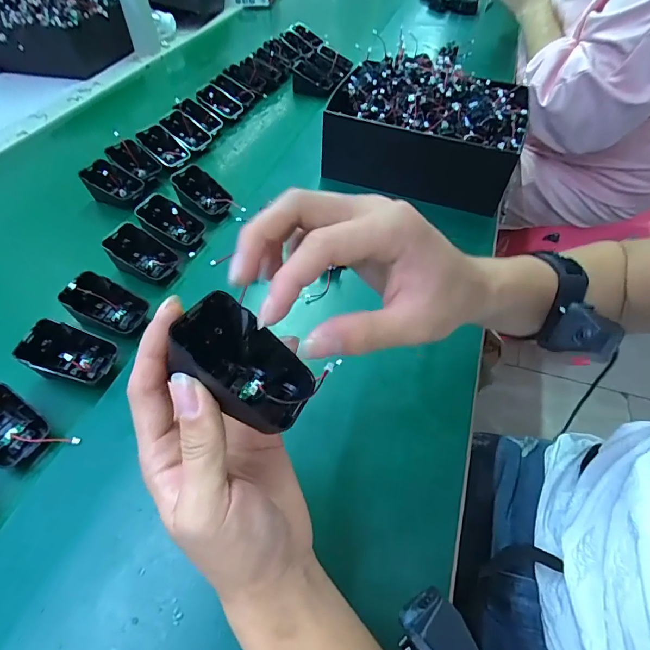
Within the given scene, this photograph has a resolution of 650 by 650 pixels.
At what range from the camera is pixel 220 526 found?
6.78 inches

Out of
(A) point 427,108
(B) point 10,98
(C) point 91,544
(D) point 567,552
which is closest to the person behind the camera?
(C) point 91,544

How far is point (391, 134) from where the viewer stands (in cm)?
48.3

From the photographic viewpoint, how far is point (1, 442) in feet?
1.043

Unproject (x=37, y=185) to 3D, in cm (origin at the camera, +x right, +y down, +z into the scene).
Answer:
(-64.5, -31.4, 92.8)

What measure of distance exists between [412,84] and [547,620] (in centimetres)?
58.2

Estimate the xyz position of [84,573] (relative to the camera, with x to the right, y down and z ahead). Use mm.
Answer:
(-156, 161, 268)

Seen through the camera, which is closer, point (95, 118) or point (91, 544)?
point (91, 544)

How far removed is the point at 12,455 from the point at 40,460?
1.9 cm

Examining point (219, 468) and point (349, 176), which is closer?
point (219, 468)

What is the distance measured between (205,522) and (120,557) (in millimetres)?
151

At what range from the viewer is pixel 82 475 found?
308mm

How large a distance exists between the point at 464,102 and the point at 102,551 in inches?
22.19

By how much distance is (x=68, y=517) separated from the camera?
0.291m

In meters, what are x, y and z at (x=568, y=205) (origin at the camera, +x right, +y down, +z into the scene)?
(0.506, -0.250, 0.860)

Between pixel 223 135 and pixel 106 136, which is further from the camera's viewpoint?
pixel 106 136

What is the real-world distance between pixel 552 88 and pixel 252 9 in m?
0.997

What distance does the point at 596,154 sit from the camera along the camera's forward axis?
77.1cm

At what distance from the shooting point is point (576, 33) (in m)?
0.636

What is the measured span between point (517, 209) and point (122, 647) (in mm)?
937

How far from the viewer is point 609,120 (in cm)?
65.7

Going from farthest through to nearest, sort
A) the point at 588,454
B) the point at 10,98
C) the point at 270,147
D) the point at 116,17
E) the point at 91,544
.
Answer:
the point at 116,17
the point at 10,98
the point at 270,147
the point at 588,454
the point at 91,544

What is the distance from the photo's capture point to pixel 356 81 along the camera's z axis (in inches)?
21.59
